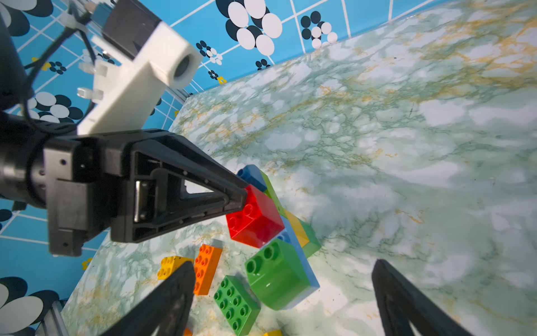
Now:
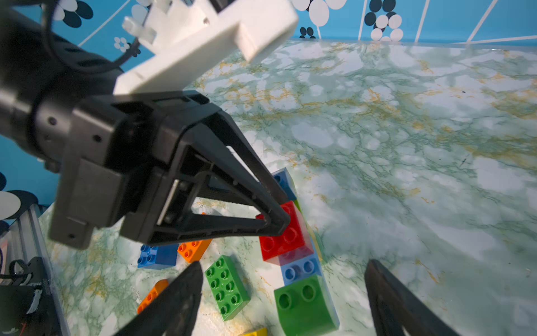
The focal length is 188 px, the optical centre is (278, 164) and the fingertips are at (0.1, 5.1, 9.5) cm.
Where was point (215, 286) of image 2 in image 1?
[224, 306]
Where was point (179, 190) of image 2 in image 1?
[145, 191]
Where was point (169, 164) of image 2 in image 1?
[127, 172]
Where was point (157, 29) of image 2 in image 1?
[103, 89]
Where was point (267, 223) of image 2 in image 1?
[226, 201]
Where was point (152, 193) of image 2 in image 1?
[123, 197]
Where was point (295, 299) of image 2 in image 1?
[259, 263]
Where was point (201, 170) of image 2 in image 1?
[154, 168]
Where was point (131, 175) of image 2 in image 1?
[94, 183]
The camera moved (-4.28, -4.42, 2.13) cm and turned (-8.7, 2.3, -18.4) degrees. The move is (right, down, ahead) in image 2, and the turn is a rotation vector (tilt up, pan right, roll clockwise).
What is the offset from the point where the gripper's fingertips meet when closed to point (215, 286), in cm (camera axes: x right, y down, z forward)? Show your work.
In image 1: (224, 306)
Lens distortion: small
Corrected for the turn = (224, 306) rotated by (8.7, -2.3, 18.4) degrees = (186, 245)
Parallax in y = 245 − 286 = -41 px
Pixels from centre = 245 − 164 = 81 px
Depth = (focal length × move down − pixels from centre × move ahead) ÷ parallax = (188 × (-4.42) − 81 × 2.13) ÷ (-41) = (-830.96 − 172.53) ÷ (-41) = -1003.49 ÷ (-41) = 24.5 cm
Right of the camera ≈ -8.3 cm
Down from the camera ≈ 14.9 cm
Offset = (right, down, depth) − fingertips = (-8.3, 14.9, 24.5) − (0.1, 5.1, 9.5) = (-8.4, 9.8, 15.0) cm
Between the fingers? no
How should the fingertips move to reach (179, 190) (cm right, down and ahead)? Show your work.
In image 1: (145, 191)
Lens distortion: small
Corrected for the turn = (145, 191) rotated by (8.7, -2.3, 18.4) degrees = (135, 117)
Parallax in y = 117 − 190 = -73 px
Pixels from centre = 117 − 164 = -47 px
Depth = (focal length × move down − pixels from centre × move ahead) ÷ parallax = (188 × (-4.42) − (-47) × 2.13) ÷ (-73) = (-830.96 − (-100.11)) ÷ (-73) = -730.85 ÷ (-73) = 10.0 cm
Right of the camera = (x − centre x) × depth ÷ focal length = (179 − 278) × 10.0 ÷ 188 = -5.3 cm
Down from the camera = (y − centre y) × depth ÷ focal length = (190 − 164) × 10.0 ÷ 188 = 1.4 cm
Offset = (right, down, depth) − fingertips = (-5.3, 1.4, 10.0) − (0.1, 5.1, 9.5) = (-5.4, -3.7, 0.5) cm
Between the fingers? no
